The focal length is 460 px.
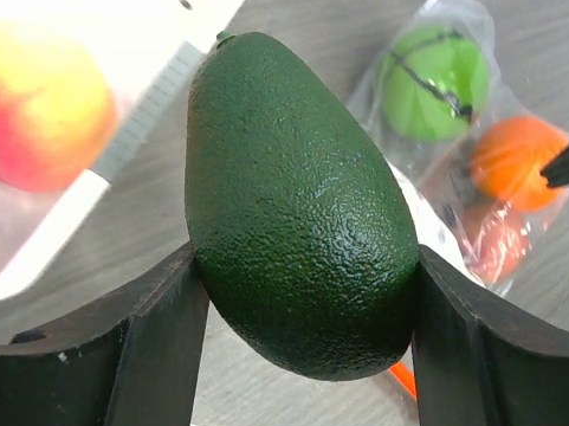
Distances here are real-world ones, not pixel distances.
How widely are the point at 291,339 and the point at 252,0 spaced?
0.297 m

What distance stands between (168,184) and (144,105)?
8.9 cm

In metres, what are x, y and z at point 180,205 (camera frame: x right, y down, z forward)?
(-0.065, -0.005, 0.296)

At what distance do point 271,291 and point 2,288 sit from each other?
124mm

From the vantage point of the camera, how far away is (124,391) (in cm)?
8.2

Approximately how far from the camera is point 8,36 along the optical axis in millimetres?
200

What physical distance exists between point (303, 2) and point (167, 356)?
32.5 cm

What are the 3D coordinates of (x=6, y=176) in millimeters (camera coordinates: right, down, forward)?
(-135, -18, 231)

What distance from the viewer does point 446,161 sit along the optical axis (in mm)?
386

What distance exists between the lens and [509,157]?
34.7 cm

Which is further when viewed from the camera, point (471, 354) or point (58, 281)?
point (58, 281)

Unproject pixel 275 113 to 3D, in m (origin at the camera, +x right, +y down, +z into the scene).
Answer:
(-0.002, -0.025, 0.116)

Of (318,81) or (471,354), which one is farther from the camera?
(318,81)

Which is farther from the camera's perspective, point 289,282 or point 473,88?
point 473,88

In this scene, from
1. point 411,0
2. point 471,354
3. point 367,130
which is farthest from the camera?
point 411,0

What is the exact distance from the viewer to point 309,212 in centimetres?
11.0

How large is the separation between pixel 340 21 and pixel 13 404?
0.371 meters

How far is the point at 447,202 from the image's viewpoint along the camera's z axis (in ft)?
1.253

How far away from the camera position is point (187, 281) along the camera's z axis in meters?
0.120

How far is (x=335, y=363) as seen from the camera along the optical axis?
0.117 m

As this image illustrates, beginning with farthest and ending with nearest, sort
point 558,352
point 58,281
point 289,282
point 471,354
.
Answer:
point 58,281
point 289,282
point 471,354
point 558,352

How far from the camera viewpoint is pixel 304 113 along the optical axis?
0.117 meters

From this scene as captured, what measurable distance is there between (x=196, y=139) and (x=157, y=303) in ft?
0.160
